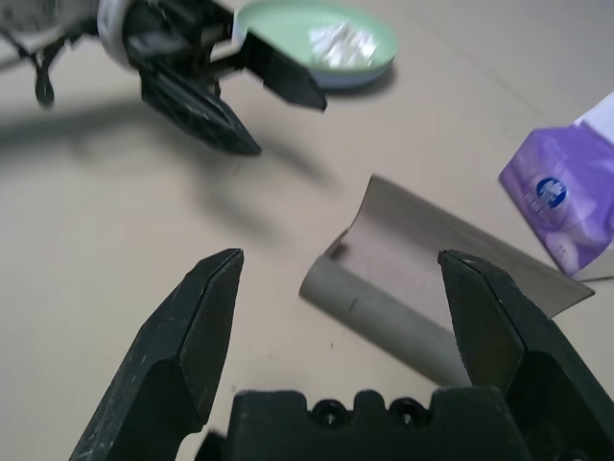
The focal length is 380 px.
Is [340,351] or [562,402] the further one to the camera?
[340,351]

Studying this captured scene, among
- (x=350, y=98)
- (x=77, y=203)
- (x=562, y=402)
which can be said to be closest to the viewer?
(x=562, y=402)

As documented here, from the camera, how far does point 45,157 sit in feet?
0.938

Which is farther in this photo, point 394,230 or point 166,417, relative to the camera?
point 394,230

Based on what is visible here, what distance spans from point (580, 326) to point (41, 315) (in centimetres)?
35.1

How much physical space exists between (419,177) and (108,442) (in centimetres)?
33.3

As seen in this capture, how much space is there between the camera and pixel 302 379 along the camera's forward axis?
211mm

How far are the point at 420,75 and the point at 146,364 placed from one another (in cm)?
50.9

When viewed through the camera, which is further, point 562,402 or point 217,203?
point 217,203

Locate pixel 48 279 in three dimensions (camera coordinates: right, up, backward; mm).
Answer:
(-150, -31, -222)

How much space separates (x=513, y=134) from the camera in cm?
43.2

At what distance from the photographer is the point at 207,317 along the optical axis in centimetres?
9.3

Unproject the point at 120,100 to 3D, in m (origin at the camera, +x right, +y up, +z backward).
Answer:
(-0.167, 0.117, -0.347)

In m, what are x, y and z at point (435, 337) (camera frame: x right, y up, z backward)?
(0.076, -0.063, -0.215)

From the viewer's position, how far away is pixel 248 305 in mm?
236

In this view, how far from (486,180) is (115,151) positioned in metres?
0.335

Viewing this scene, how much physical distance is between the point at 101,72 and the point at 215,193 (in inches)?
7.78

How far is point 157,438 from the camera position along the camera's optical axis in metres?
0.074

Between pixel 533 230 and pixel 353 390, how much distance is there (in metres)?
0.224

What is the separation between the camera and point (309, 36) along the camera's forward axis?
0.491 m

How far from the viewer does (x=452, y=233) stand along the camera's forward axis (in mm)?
255

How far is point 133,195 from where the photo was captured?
10.91 inches

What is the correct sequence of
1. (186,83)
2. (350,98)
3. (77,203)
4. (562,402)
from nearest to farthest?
(562,402)
(186,83)
(77,203)
(350,98)
